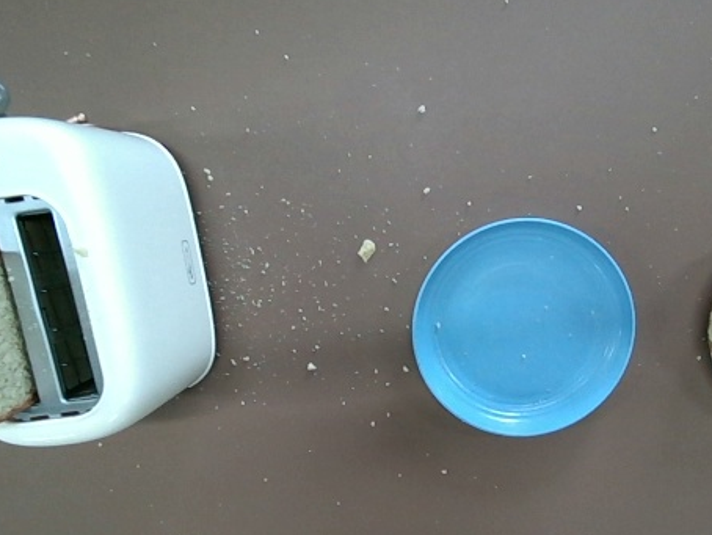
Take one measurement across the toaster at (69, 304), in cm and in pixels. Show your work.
True size ≈ 21.5 cm
Edges: (30, 117), (97, 438)
Apparent size = √((97 - 30)² + (438 - 117)²) = 328 px
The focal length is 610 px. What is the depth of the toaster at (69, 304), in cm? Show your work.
Distance = focal length × true size / apparent size = 610 × 21.5 / 328 = 40.0 cm
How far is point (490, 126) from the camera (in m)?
0.528
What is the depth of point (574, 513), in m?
0.597
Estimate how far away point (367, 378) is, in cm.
57.4
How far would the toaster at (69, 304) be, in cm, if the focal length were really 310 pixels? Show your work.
Distance = focal length × true size / apparent size = 310 × 21.5 / 328 = 20.3 cm
